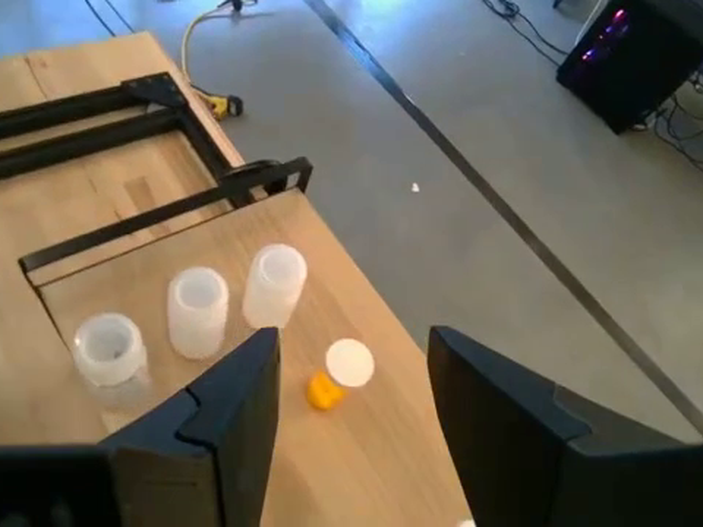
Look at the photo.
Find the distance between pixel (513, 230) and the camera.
About 6.2 ft
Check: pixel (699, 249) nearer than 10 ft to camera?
Yes
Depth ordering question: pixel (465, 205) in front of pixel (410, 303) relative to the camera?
No
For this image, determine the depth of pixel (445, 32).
About 8.1 ft
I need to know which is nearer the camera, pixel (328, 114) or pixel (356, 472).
Pixel (356, 472)
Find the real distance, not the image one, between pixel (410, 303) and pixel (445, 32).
About 5.3 ft
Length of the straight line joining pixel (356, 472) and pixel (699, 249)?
About 8.0 ft
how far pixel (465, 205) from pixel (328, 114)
About 2.1 ft
